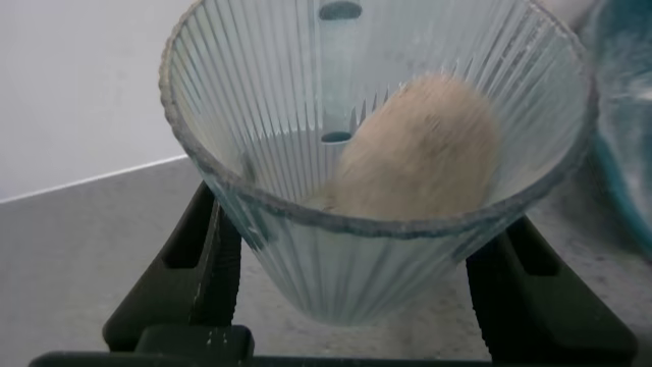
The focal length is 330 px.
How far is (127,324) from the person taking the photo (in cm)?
6.5

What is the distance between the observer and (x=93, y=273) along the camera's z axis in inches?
15.92

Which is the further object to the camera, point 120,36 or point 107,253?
point 107,253

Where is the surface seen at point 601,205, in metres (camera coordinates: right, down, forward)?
(0.191, 0.016, 0.220)

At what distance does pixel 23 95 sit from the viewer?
36.1cm

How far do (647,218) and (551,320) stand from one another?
12.6 cm

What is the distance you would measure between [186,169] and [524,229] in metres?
0.409

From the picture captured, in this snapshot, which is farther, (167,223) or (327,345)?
(167,223)

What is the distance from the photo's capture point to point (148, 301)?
69 mm

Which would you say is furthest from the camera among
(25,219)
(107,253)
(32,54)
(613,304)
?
(25,219)

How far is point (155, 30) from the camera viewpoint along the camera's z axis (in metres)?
0.284

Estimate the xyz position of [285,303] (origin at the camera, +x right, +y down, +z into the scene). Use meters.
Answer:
(-0.029, 0.104, 0.284)

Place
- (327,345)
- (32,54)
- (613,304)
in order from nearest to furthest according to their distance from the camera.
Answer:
(613,304), (327,345), (32,54)

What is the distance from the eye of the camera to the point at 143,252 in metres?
0.387

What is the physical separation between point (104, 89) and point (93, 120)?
6.7 centimetres

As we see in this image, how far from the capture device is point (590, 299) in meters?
0.071

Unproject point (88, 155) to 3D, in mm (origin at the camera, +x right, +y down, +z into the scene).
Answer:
(-322, -37, 454)

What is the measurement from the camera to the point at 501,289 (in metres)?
0.083

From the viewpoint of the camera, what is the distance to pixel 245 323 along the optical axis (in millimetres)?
289

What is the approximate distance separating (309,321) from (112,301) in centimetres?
24.7

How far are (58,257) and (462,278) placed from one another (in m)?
0.512

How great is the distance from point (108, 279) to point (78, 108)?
0.202 meters

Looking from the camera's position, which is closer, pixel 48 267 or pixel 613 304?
pixel 613 304
